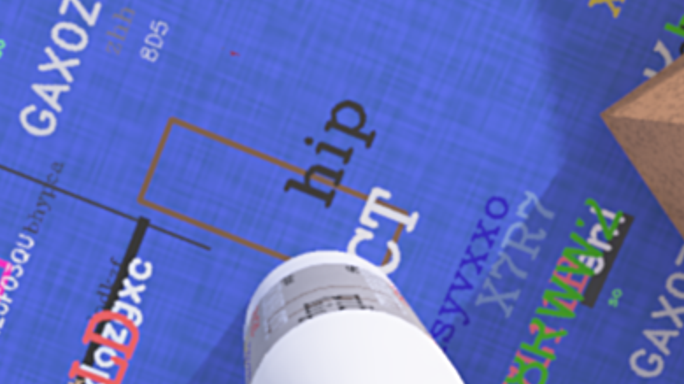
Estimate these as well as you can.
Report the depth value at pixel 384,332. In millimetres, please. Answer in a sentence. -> The scene depth at pixel 384,332 is 168 millimeters.
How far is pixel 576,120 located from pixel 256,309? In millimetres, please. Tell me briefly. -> Straight-line distance, pixel 576,120 to pixel 256,309: 101 millimeters.
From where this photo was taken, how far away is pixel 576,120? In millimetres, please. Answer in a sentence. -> The photo places pixel 576,120 at a depth of 240 millimeters.
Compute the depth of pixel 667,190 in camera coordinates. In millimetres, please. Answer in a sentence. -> From the lens, pixel 667,190 is about 233 millimeters away.
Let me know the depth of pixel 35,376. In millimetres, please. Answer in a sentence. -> The distance from the camera to pixel 35,376 comes out to 233 millimeters.
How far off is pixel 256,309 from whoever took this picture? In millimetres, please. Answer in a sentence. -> The depth of pixel 256,309 is 218 millimeters.
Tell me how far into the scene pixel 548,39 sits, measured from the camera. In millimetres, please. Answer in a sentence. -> Judging by eye, pixel 548,39 is 237 millimeters from the camera.
